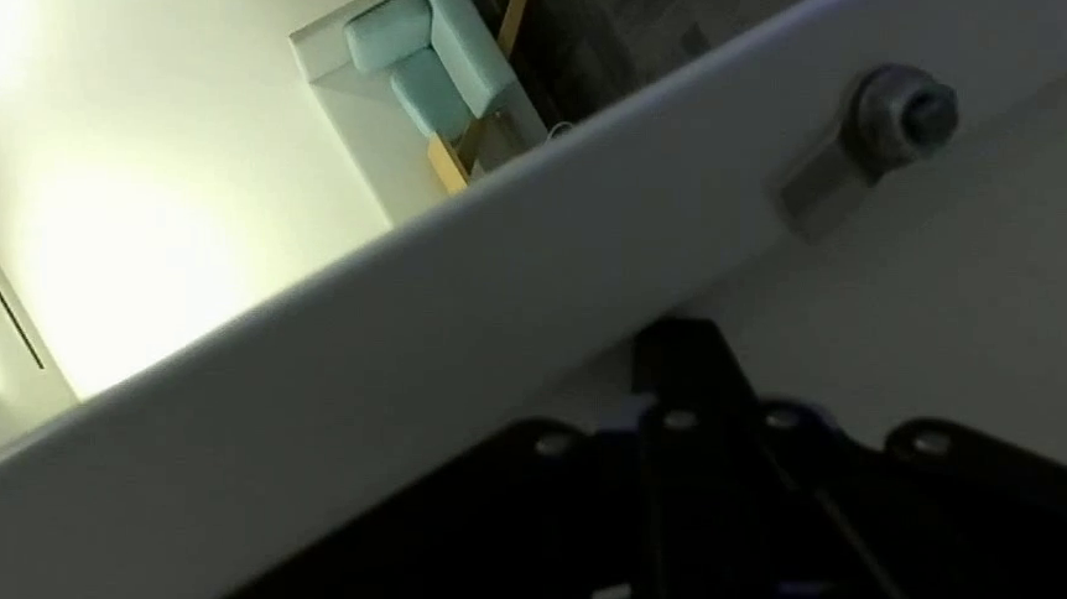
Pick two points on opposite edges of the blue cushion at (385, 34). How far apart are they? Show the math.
Physical span ~ 32.8 cm
Opposite edges: (351, 53), (430, 11)
Apparent span = sqrt((430 - 351)**2 + (53 - 11)**2) = 89 px
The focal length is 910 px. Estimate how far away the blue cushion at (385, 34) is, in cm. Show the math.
Distance = focal length * physical span / apparent span = 910 * 32.8 / 89 = 335.4 cm
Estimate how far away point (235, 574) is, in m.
0.158
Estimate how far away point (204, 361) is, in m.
0.149
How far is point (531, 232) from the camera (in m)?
0.154
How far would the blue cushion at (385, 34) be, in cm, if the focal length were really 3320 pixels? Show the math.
Distance = focal length * physical span / apparent span = 3320 * 32.8 / 89 = 1223.6 cm
